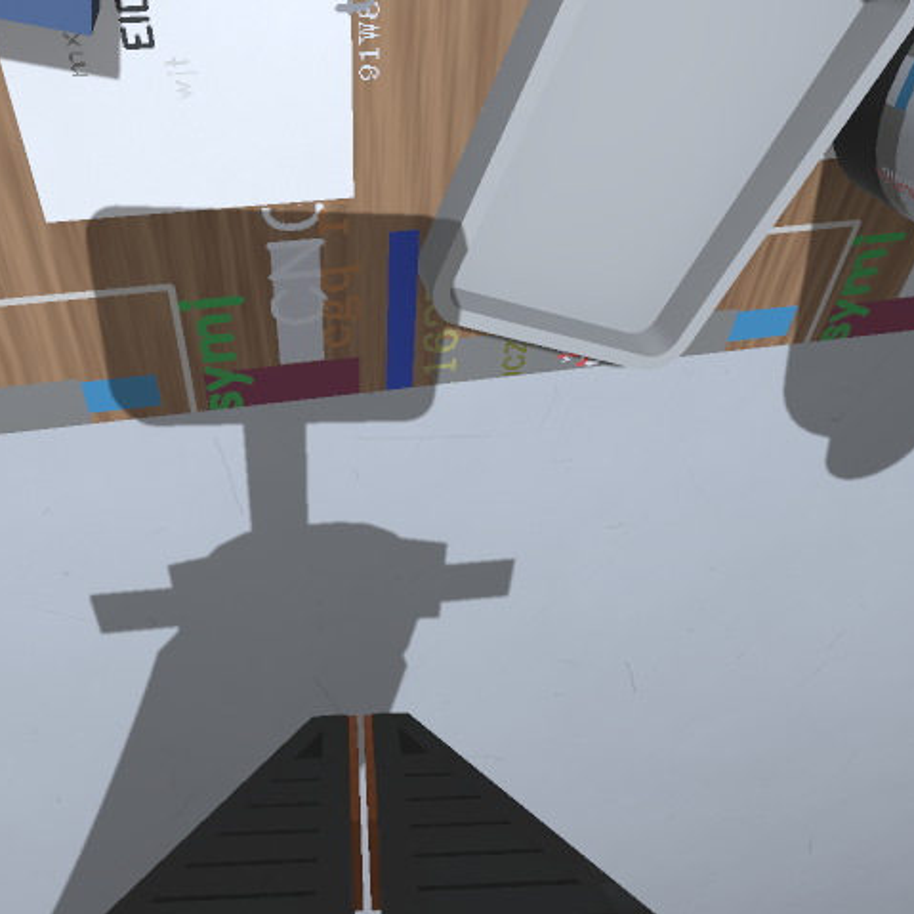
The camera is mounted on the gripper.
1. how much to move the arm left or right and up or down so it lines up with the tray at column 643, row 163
right 62 millimetres, up 82 millimetres
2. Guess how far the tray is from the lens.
166 millimetres
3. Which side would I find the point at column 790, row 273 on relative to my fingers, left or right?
right
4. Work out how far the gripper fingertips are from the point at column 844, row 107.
153 millimetres
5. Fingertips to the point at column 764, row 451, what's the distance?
182 millimetres
